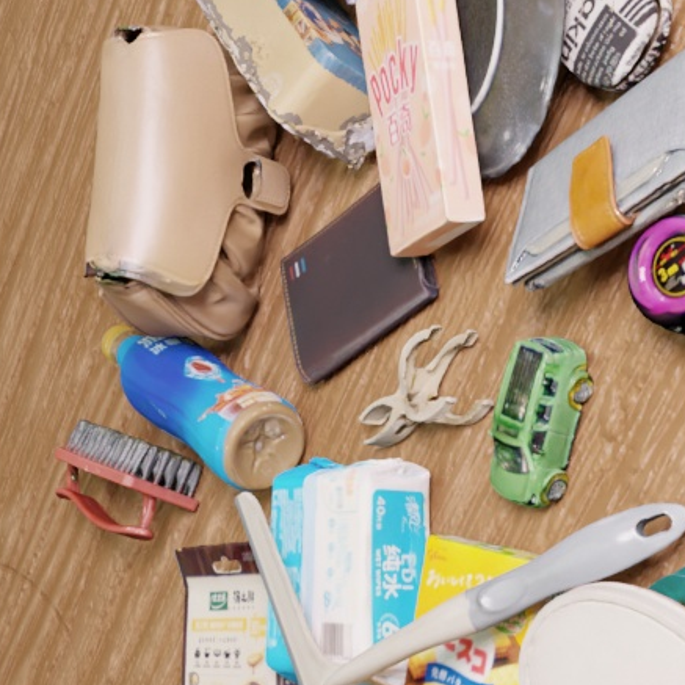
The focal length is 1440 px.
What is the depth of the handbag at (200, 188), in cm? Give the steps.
Endpoints: (204, 31), (176, 337)
Physical span ≈ 20.2 cm
Apparent span = sqrt((204 - 176)^2 + (337 - 31)^2) = 307 px
Depth = focal length * physical span / apparent span = 1440 * 20.2 / 307 = 94.7 cm
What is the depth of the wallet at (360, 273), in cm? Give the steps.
Endpoints: (295, 360), (432, 258)
Physical span ≈ 10.7 cm
Apparent span = sqrt((432 - 295)^2 + (360 - 258)^2) = 171 px
Depth = focal length * physical span / apparent span = 1440 * 10.7 / 171 = 90.1 cm
